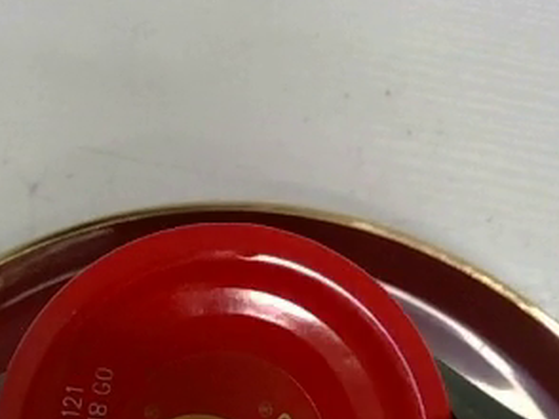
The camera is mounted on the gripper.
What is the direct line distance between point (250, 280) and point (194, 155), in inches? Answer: 6.5 in.
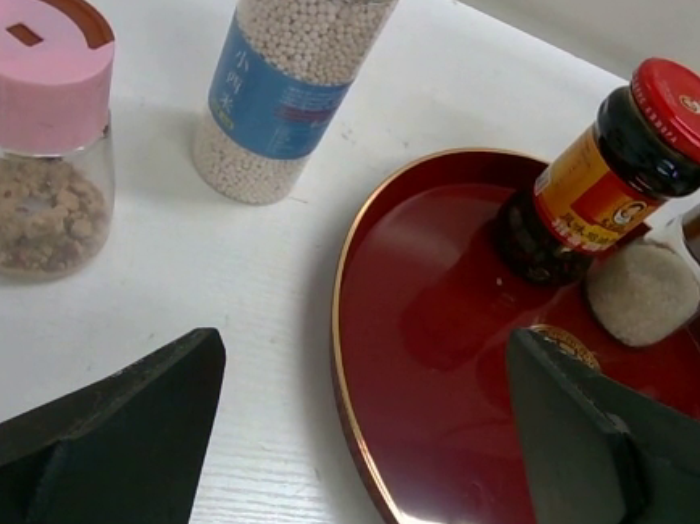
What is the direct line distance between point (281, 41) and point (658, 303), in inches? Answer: 10.2 in.
